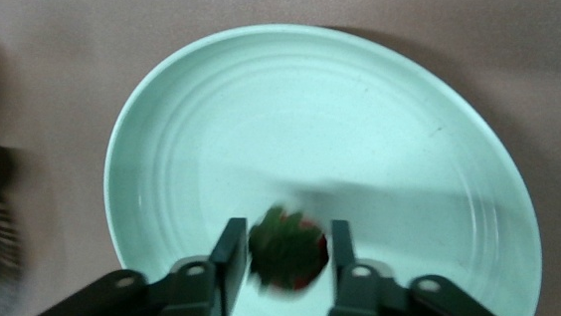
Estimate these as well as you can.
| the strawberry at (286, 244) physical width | 3.0 cm |
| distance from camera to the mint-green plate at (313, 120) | 17.6 cm |
